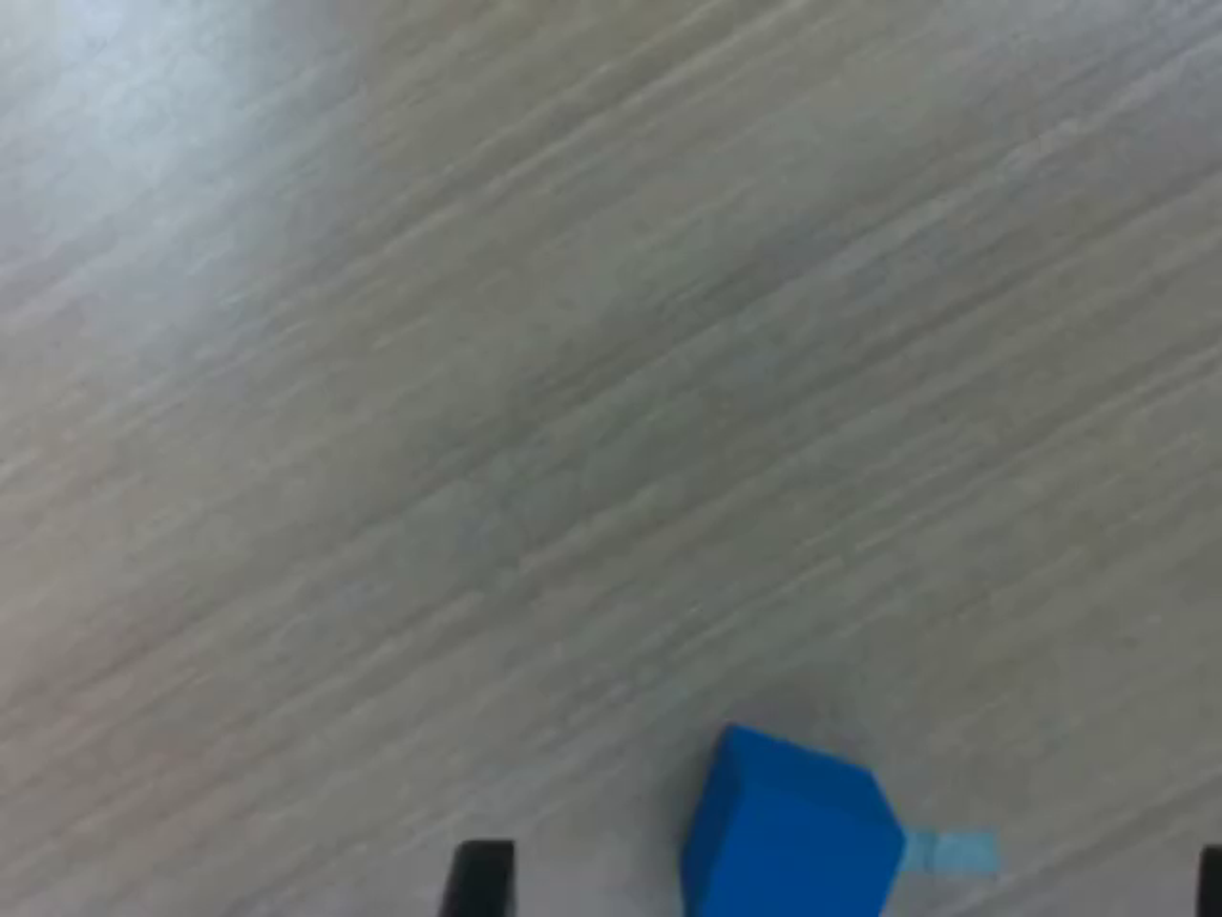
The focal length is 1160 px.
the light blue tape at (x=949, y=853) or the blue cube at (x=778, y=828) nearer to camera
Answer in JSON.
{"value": "blue cube"}
